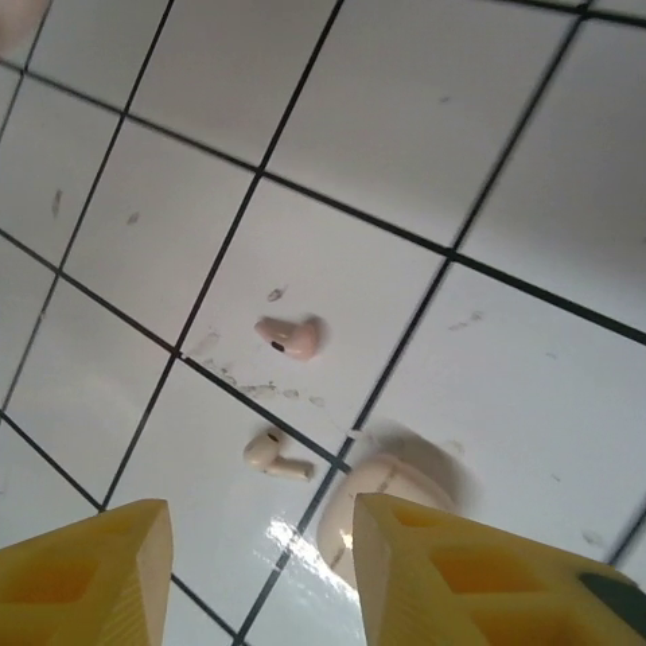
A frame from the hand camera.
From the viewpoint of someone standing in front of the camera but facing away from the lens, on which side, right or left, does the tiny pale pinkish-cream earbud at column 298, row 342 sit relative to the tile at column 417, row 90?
left

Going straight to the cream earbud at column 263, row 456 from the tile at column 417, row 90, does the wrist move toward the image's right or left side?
left

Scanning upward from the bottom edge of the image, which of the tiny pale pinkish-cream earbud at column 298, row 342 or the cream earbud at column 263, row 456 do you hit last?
the tiny pale pinkish-cream earbud

